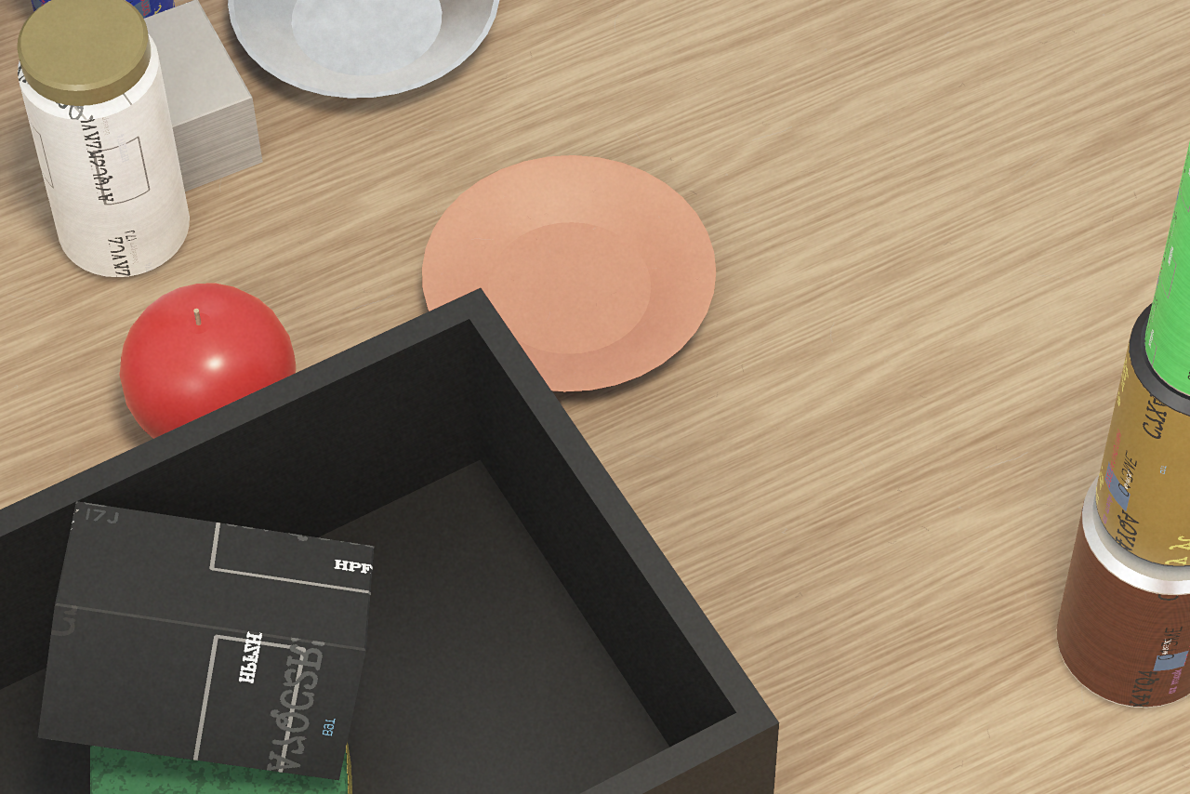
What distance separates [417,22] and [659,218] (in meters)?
0.189

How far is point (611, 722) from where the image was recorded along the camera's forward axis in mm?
1435

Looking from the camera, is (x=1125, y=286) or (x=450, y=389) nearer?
(x=450, y=389)

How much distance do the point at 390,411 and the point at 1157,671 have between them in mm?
368

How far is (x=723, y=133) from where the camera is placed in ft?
5.360

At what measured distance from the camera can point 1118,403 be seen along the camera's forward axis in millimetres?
1302

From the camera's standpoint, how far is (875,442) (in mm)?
1524

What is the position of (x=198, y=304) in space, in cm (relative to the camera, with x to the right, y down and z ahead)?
(-18.8, -4.4, 148.1)

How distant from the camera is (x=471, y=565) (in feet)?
4.866

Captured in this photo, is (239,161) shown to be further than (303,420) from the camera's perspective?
Yes

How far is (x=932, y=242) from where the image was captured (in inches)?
62.68

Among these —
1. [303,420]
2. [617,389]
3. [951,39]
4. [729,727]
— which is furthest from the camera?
[951,39]

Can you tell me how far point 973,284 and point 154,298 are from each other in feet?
1.355

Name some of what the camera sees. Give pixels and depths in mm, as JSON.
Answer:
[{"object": "jar", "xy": [103, 135], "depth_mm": 1486}, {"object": "plate", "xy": [578, 266], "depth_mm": 1581}]

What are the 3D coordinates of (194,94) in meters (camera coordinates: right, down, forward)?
(-0.202, -0.153, 1.582)

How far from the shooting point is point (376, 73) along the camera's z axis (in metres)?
1.654

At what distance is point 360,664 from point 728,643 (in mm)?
214

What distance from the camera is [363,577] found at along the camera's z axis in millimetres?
1354
